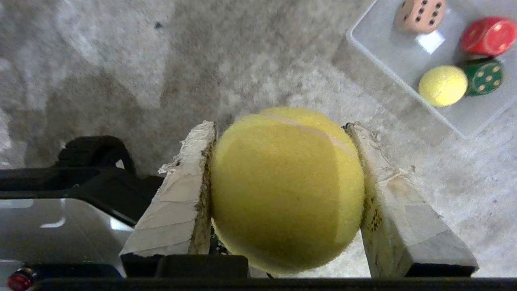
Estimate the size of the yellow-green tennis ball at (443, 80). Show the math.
Actual size ≈ 6.3 cm
Opposite edges: (443, 66), (443, 106)
Size in the image = 106 − 66 = 40 px
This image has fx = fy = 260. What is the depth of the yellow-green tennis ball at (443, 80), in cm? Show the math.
Depth = focal length × actual size ÷ size in the image = 260 × 6.3 ÷ 40 = 41.0 cm
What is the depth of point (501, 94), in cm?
40.6
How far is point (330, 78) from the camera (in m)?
0.454
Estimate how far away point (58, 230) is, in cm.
28.9
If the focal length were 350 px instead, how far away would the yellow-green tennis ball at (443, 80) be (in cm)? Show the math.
Depth = focal length × actual size ÷ size in the image = 350 × 6.3 ÷ 40 = 55.1 cm
